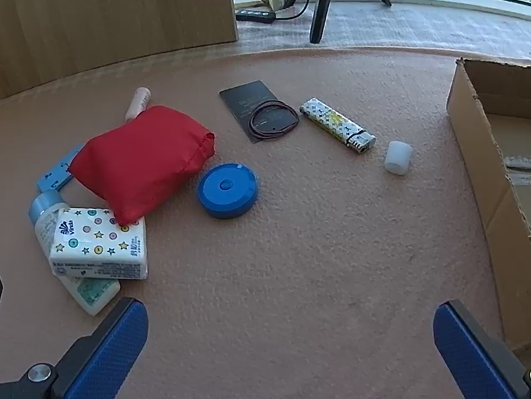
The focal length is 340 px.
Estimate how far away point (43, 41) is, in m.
0.410
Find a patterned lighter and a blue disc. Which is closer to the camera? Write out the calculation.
Patterned lighter: at (344, 129), depth ≈ 30.4 cm
Blue disc: at (227, 189), depth ≈ 27.2 cm
Compare the depths: 27.2 < 30.4
Answer: blue disc
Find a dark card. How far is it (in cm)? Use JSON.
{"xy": [246, 97], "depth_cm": 35.8}
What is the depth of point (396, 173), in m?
0.282
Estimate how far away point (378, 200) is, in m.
0.268
